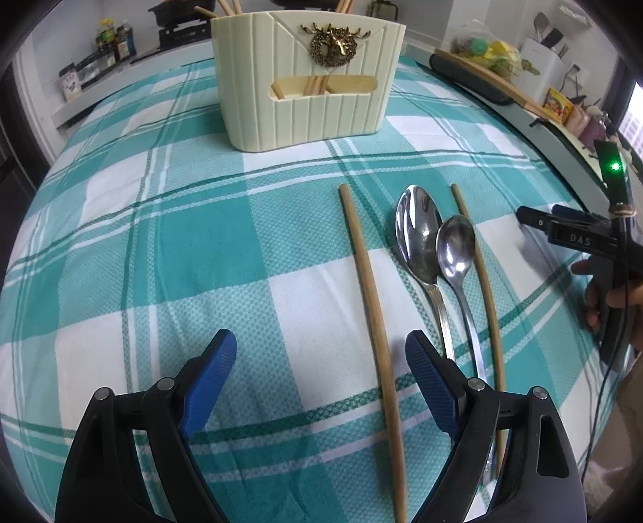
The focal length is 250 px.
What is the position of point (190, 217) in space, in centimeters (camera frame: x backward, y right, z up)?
(-15.2, -8.9, 3.3)

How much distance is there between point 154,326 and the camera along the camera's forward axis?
0.372 ft

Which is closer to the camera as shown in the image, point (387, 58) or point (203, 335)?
point (203, 335)

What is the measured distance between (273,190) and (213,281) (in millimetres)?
78

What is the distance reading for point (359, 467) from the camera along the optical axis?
8.8 centimetres

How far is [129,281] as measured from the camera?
4.91 inches

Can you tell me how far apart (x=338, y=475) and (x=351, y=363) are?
0.192ft

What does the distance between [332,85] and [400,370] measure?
20.6cm

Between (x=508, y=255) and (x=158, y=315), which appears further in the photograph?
(x=508, y=255)

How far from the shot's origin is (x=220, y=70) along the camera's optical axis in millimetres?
136

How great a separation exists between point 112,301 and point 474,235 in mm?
239

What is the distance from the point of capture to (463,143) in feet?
0.800

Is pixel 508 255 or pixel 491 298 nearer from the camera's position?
pixel 491 298

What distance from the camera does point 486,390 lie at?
64 mm

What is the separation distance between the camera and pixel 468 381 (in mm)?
71

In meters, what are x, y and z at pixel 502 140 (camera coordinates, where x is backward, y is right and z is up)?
(-0.281, 0.294, 0.203)

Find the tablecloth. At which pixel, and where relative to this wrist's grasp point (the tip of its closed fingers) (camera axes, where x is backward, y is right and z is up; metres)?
(225,241), offset (-0.015, -0.058, 0.050)

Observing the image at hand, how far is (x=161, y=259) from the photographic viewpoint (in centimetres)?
13.5
